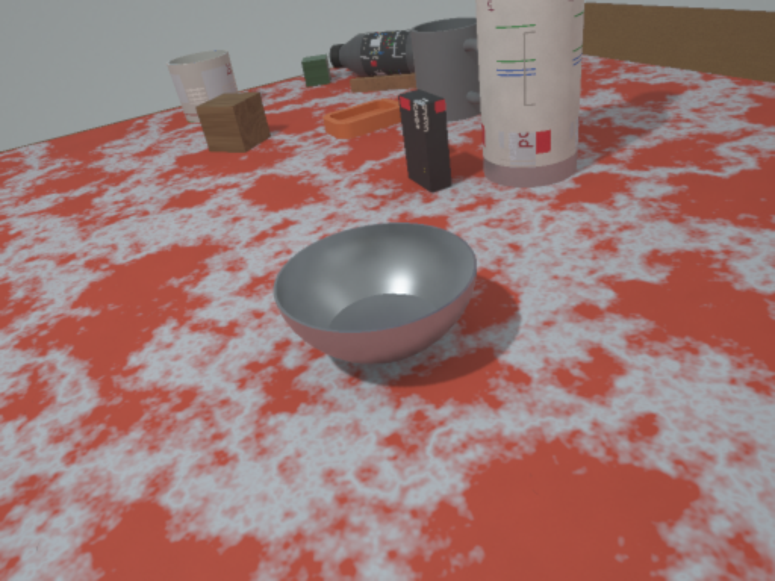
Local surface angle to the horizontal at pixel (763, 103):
0 degrees
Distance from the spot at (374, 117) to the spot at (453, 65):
3.4 in
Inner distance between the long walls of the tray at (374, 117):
1.4 in
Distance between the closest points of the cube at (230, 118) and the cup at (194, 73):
3.4 in
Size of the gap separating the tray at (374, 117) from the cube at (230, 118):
2.3 in
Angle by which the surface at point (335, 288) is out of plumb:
40 degrees
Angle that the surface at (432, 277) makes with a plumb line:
39 degrees
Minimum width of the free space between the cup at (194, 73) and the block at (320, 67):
3.6 in
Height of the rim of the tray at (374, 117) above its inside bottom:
0.3 in
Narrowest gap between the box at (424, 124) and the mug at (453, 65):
4.4 in
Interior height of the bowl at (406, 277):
1.2 in
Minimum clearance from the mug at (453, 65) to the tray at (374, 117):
0.6 in
